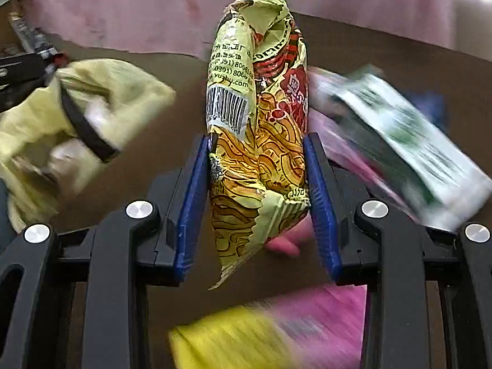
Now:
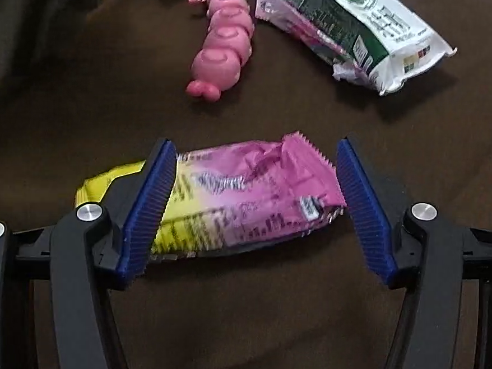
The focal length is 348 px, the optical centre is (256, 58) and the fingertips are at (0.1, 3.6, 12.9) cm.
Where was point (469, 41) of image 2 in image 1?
out of view
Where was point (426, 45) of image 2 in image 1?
[469, 184]
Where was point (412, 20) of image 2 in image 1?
[458, 157]
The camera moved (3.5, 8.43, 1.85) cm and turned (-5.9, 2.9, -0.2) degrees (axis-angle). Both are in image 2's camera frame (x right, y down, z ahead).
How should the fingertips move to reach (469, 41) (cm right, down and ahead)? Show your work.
Match in image 1: out of view, so can't triangulate
Estimated depth ≈ 27.6 cm
Right of the camera ≈ 19.6 cm
Down from the camera ≈ -1.6 cm
Offset = (right, down, depth) - fingertips = (19.6, -1.6, 27.6) - (0.1, 3.6, 12.9) = (19.5, -5.2, 14.7) cm
Would closing now pinch that exact spot? no
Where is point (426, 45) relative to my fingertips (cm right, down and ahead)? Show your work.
Match in image 1: (469, 184)
Lens distortion: too large to triangulate
Estimated depth ≈ 22.3 cm
Right of the camera ≈ 11.9 cm
Down from the camera ≈ -0.9 cm
Offset = (right, down, depth) - fingertips = (11.9, -0.9, 22.3) - (0.1, 3.6, 12.9) = (11.8, -4.5, 9.4) cm
Would closing now pinch that exact spot? no
